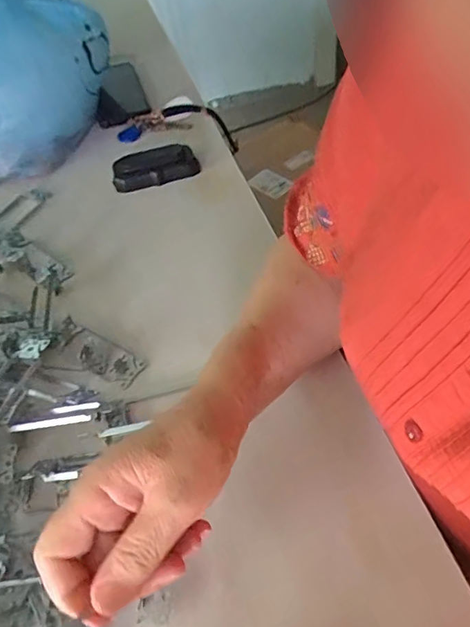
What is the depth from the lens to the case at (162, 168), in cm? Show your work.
Edges: (112, 178), (197, 158)
True size across the line of sight ≈ 11.3 cm
Apparent size = √((197 - 112)² + (178 - 158)²) = 87 px
Focal length ≈ 480 px
Distance from the camera = focal length × true size / apparent size = 480 × 11.3 / 87 = 62.3 cm
